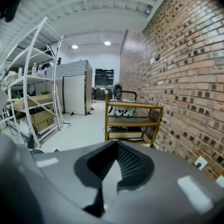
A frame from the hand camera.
> How far does the camera sit from the spot at column 136, row 53 in meters? Just the number.
1.46
> Is the gap between the camera and the spot at column 80, row 109 smaller than 5 m? Yes or no?
Yes.
> What's the depth to the spot at column 91, row 122 in meters? Just the number.
1.72
> Roughly how far is the spot at column 97, row 81 from the spot at column 136, row 53 in the actual scene in meters? Just the number.
4.39
> Distance of the spot at column 107, row 51 from the lens in meters? Just the number.
4.28
> Which of the spot at column 97, row 81 or the spot at column 99, row 134 is the shorter distance from the camera?
spot at column 99, row 134
> What is the distance between the camera and the spot at column 146, row 119 in meters? Just the number.
0.88
